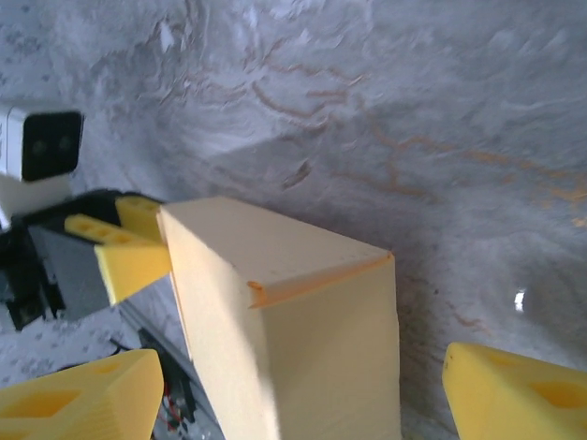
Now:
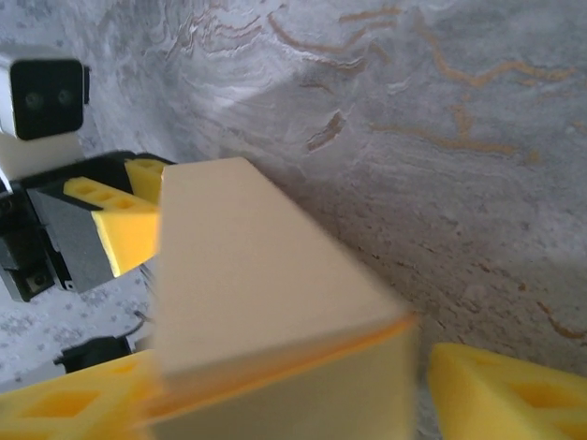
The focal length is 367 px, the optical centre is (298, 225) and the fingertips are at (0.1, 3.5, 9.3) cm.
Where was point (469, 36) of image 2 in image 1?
[393, 117]
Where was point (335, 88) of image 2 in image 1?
[304, 143]
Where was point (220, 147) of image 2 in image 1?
[207, 182]
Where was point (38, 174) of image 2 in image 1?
[34, 212]
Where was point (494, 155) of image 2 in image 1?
[413, 197]
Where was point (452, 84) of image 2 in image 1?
[384, 147]
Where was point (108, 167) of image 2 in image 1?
[99, 205]
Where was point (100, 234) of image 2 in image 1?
[100, 266]
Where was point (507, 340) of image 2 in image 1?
[430, 332]
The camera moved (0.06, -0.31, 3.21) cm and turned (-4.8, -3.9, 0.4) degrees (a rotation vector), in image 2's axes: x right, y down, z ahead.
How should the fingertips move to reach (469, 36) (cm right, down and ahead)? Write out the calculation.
Same point in image 1: (393, 117)
Lens distortion: small
With the camera's turn undone = (393, 117) rotated by (4.8, 3.9, -0.4) degrees = (423, 79)
Shift in x = 423 - 469 = -46 px
Pixels from centre = 423 - 298 = 125 px
Depth = (focal length * move right - pixels from centre * move ahead) / shift = (367 * 0.06 - 125 * 3.21) / (-46) = (22.02 - 401.25) / (-46) = -379.23 / (-46) = 8.2 cm
Right of the camera = (x - centre x) * depth / focal length = (469 - 298) * 8.2 / 367 = 3.8 cm
Down from the camera = (y - centre y) * depth / focal length = (36 - 225) * 8.2 / 367 = -4.2 cm
From the fingertips = (right, down, depth) - fingertips = (3.8, -4.2, 8.2) - (0.1, 3.5, 9.3) = (3.7, -7.7, -1.1) cm
Would the fingertips close on that exact spot? no
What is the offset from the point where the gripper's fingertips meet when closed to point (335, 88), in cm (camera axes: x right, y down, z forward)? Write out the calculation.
Same point in image 1: (304, 143)
Lens distortion: small
With the camera's turn undone = (304, 143) rotated by (4.8, 3.9, -0.4) degrees = (329, 110)
Shift in y = 110 - 88 = 22 px
Pixels from centre = 110 - 225 = -115 px
Depth = (focal length * move down - pixels from centre * move ahead) / shift = (367 * (-0.31) - (-115) * 3.21) / 22 = (-113.77 - (-369.15)) / 22 = 255.38 / 22 = 11.6 cm
Right of the camera = (x - centre x) * depth / focal length = (335 - 298) * 11.6 / 367 = 1.2 cm
Down from the camera = (y - centre y) * depth / focal length = (88 - 225) * 11.6 / 367 = -4.3 cm
From the fingertips = (right, down, depth) - fingertips = (1.2, -4.3, 11.6) - (0.1, 3.5, 9.3) = (1.1, -7.8, 2.3) cm
Would the fingertips close on that exact spot? no
